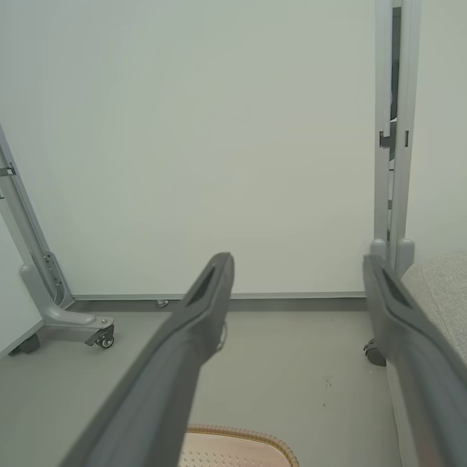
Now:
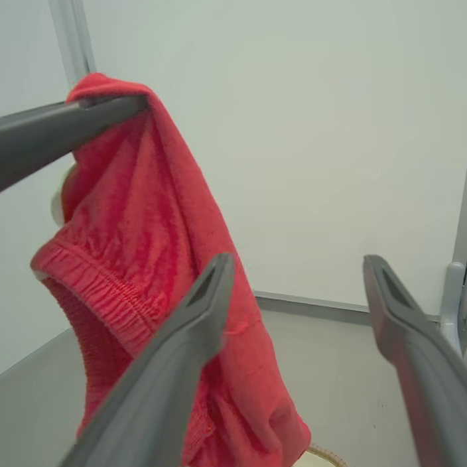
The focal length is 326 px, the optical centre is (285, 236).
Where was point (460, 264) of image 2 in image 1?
[382, 240]
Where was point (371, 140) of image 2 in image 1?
[284, 131]
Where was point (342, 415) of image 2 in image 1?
[288, 400]
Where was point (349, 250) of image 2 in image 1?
[283, 239]
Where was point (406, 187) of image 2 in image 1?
[324, 173]
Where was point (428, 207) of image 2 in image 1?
[346, 191]
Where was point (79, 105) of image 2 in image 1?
moved
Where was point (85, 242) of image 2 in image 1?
moved
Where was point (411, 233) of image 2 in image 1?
[334, 217]
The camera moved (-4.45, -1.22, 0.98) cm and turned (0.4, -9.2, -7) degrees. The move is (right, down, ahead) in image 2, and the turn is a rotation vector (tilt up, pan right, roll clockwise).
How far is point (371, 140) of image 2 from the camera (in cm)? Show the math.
Same point in image 1: (284, 131)
Lens distortion: small
With the camera's turn undone = (284, 131) rotated by (-0.4, 9.2, 7) degrees = (350, 136)
Shift in x = 350 - 371 = -21 px
Pixels from centre = 350 - 285 = 65 px
Depth = (focal length * move right - pixels from centre * move ahead) / shift = (326 * (-4.45) - 65 * 0.98) / (-21) = (-1450.7 - 63.7) / (-21) = -1514.4 / (-21) = 72.1 cm
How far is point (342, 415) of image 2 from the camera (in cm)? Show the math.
Same point in image 1: (288, 400)
Lens distortion: small
With the camera's turn undone = (288, 400) rotated by (-0.4, 9.2, 7) degrees = (320, 407)
Shift in x = 320 - 342 = -22 px
Pixels from centre = 320 - 285 = 35 px
Depth = (focal length * move right - pixels from centre * move ahead) / shift = (326 * (-4.45) - 35 * 0.98) / (-22) = (-1450.7 - 34.3) / (-22) = -1485 / (-22) = 67.5 cm
